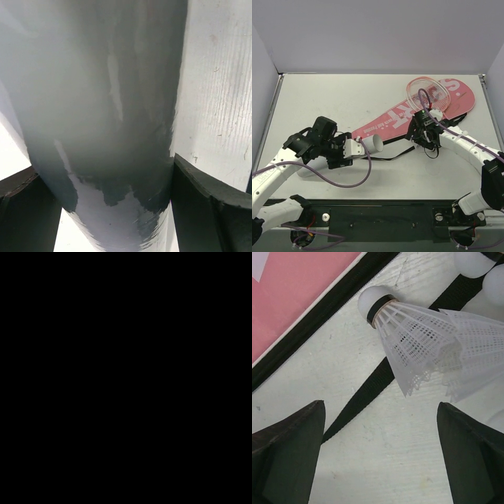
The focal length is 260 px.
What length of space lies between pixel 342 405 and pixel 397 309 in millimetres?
111

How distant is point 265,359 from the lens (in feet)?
0.758

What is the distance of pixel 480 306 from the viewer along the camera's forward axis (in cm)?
17.7

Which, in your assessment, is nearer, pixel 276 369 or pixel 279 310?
pixel 279 310

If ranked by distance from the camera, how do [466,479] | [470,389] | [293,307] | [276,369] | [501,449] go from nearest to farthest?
[501,449]
[466,479]
[470,389]
[293,307]
[276,369]

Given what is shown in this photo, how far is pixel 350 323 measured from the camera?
207 millimetres

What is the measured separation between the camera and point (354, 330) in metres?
0.209

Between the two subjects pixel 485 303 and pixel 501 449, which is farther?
pixel 485 303

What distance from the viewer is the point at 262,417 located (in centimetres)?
27.2

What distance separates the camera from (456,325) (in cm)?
14.5

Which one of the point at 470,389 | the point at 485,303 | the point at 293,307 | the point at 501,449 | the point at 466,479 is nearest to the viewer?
the point at 501,449

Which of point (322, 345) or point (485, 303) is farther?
point (322, 345)

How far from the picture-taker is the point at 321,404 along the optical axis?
144 mm

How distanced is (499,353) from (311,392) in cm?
16.7

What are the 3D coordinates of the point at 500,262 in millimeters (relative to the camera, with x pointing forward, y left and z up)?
(161, -80, 75)

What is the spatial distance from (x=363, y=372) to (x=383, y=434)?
6.4 cm

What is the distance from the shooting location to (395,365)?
0.165 m

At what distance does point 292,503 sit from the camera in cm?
9.7

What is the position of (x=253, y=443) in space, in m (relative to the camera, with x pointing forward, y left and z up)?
(0.084, 0.041, -0.021)

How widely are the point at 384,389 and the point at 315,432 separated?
101mm

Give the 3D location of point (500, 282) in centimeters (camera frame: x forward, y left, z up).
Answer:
(15.0, -7.5, 5.8)

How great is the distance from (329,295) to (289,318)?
1.54 inches

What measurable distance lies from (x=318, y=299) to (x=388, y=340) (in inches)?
2.63
